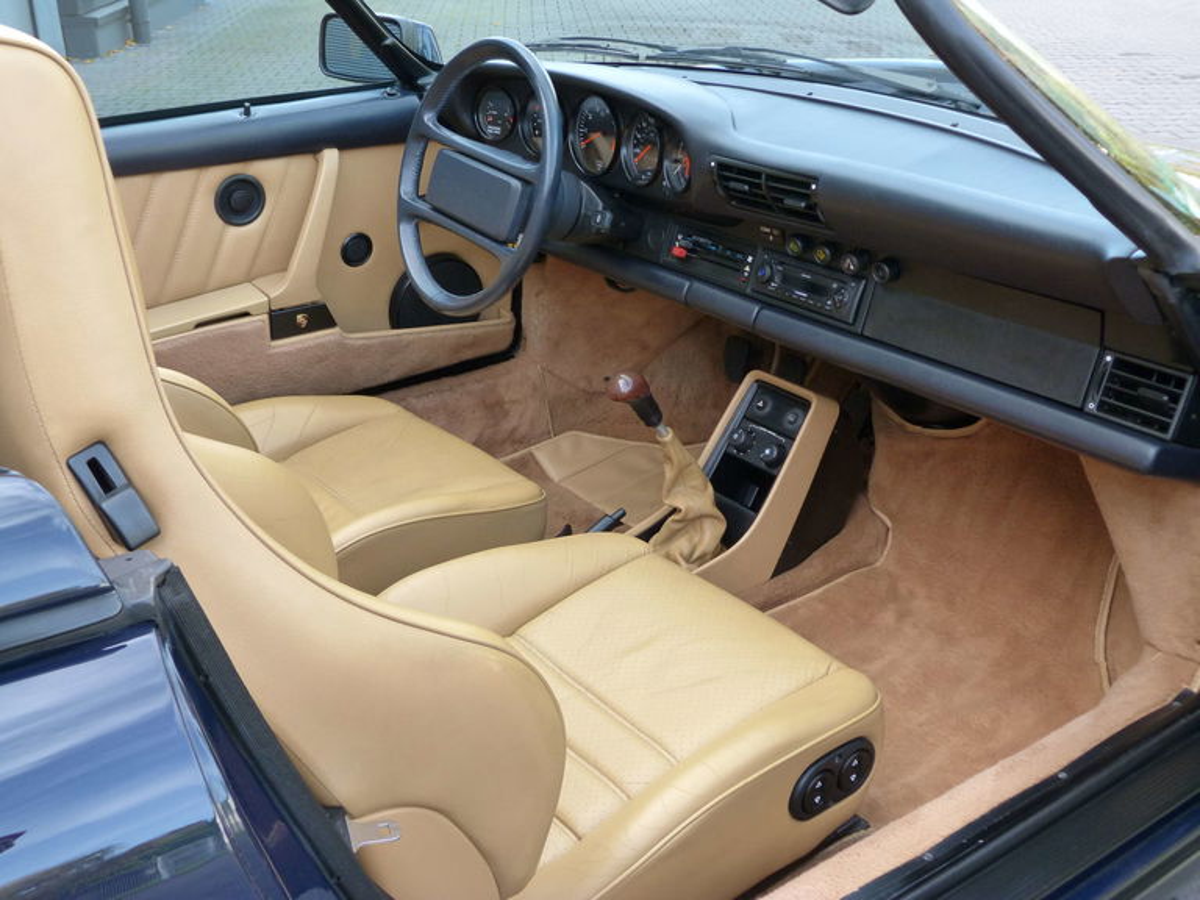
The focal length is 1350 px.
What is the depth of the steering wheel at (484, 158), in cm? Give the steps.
Edge pixels: (511, 38), (449, 316)
Real size ≈ 40.1 cm
Size in pixels = √((511 - 449)² + (316 - 38)²) = 285 px
Depth = focal length · real size / size in pixels = 1350 · 40.1 / 285 = 189.9 cm
